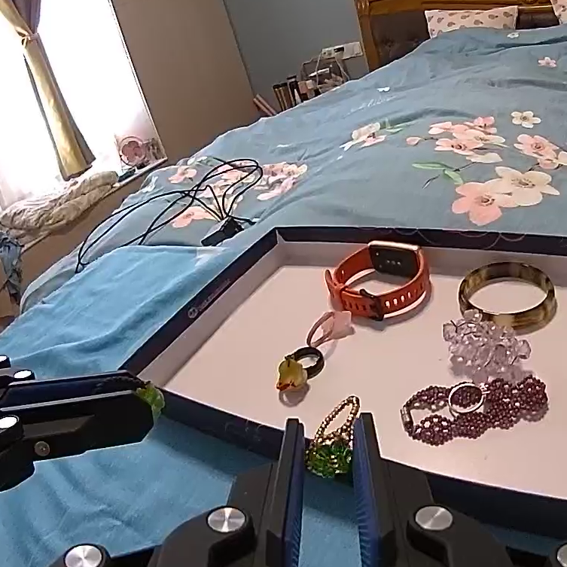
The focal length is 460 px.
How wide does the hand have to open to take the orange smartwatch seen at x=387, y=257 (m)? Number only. 0.068
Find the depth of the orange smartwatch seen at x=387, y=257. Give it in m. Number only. 0.323
